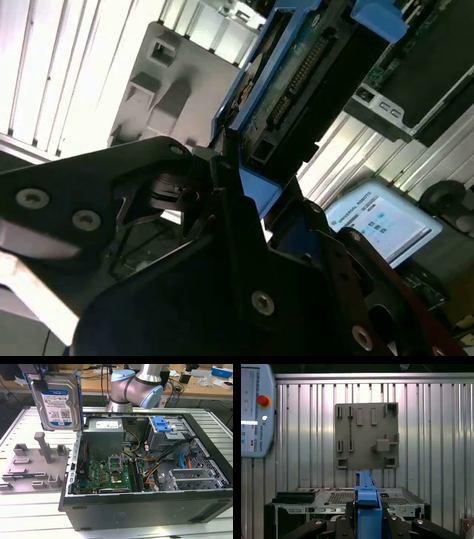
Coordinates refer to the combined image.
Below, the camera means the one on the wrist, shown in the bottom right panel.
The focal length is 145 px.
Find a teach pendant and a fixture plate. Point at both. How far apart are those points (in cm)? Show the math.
Teach pendant: pixel (255, 411), depth ≈ 45.1 cm
Fixture plate: pixel (366, 435), depth ≈ 47.6 cm
Gap across the image ≈ 35.9 cm
Depth gap = 47.6 − 45.1 = 2.5 cm
Distance = √(gap across the image² + depth gap²) = √(35.9² + 2.5²) = 36.0 cm
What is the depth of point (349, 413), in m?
0.459
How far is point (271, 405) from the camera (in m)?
0.446
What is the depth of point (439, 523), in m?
0.481
